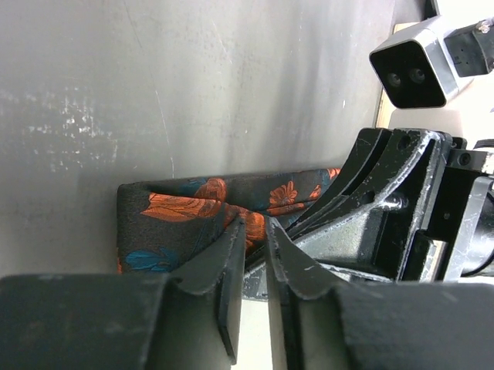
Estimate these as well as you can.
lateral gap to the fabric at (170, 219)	Left by 0.034 m
